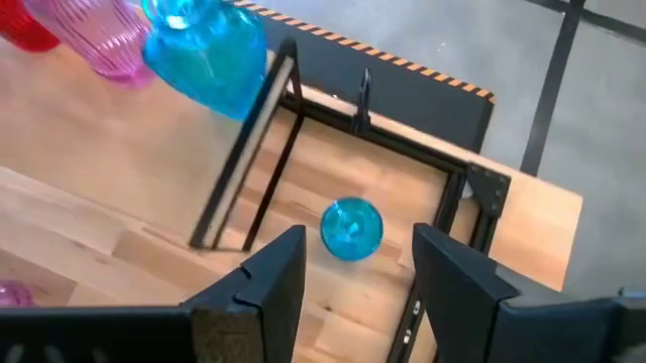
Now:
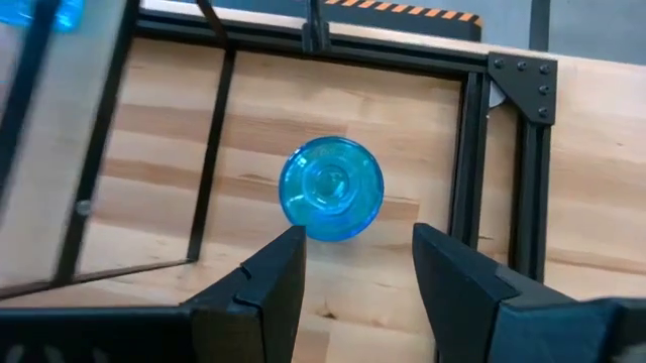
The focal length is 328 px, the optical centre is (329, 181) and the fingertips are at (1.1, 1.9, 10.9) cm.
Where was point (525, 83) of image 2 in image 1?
[487, 187]
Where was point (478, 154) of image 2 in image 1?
[447, 226]
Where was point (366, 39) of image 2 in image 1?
[393, 133]
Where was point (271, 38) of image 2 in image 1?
[330, 117]
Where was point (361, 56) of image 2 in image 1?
[387, 143]
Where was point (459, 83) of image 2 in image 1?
[447, 174]
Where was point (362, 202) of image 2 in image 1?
[369, 241]
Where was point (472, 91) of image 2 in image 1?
[453, 183]
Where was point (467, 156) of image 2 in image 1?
[440, 225]
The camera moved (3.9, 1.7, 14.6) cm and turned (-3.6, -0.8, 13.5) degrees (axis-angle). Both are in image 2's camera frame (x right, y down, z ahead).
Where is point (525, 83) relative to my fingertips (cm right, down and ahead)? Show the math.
Match in image 1: (487, 187)
Lens distortion: small
Corrected for the turn = (487, 187) rotated by (3.6, 0.8, -13.5) degrees = (488, 129)
Disparity in y = 129 − 83 = 46 px
Pixels from centre = 129 − 181 = -52 px
Depth = (focal length × move down − pixels from centre × move ahead) ÷ disparity = (328 × 1.7 − (-52) × 14.6) ÷ 46 = (557.6 − (-759.2)) ÷ 46 = 1316.8 ÷ 46 = 28.6 cm
Right of the camera ≈ 17.2 cm
Down from the camera ≈ -8.7 cm
Offset = (right, down, depth) − fingertips = (17.2, -8.7, 28.6) − (1.1, 1.9, 10.9) = (16.1, -10.6, 17.7) cm
Would closing now pinch that exact spot? no
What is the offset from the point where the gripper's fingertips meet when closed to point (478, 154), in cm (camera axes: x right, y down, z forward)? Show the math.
Match in image 1: (447, 226)
Lens distortion: small
Corrected for the turn = (447, 226) rotated by (3.6, 0.8, -13.5) degrees = (457, 176)
Disparity in y = 176 − 154 = 22 px
Pixels from centre = 176 − 181 = -5 px
Depth = (focal length × move down − pixels from centre × move ahead) ÷ disparity = (328 × 1.7 − (-5) × 14.6) ÷ 22 = (557.6 − (-73)) ÷ 22 = 630.6 ÷ 22 = 28.7 cm
Right of the camera ≈ 13.2 cm
Down from the camera ≈ -2.3 cm
Offset = (right, down, depth) − fingertips = (13.2, -2.3, 28.7) − (1.1, 1.9, 10.9) = (12.1, -4.2, 17.8) cm
Would closing now pinch that exact spot? no
